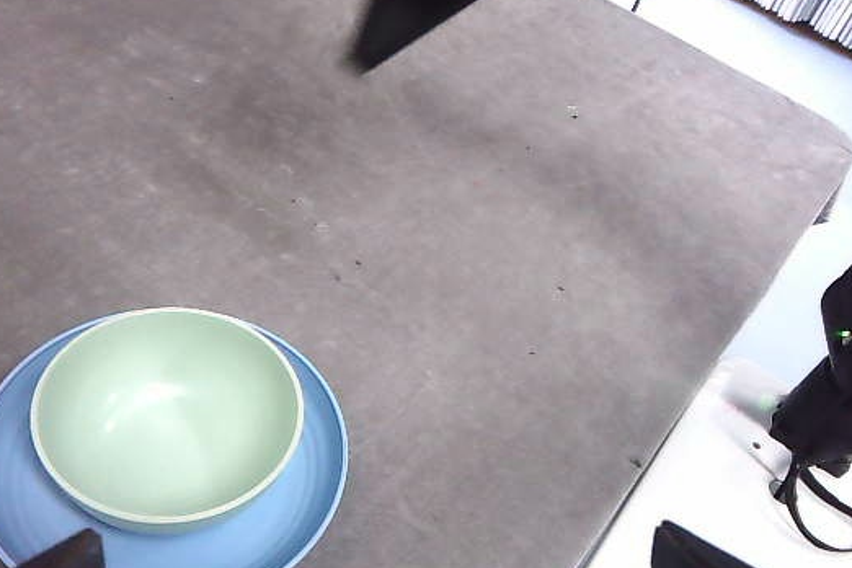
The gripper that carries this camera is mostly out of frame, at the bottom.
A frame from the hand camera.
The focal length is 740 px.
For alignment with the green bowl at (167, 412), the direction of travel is left.
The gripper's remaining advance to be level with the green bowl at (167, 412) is 12.2 inches.
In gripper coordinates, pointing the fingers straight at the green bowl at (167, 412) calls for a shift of 5.2 inches left and 4.4 inches down.
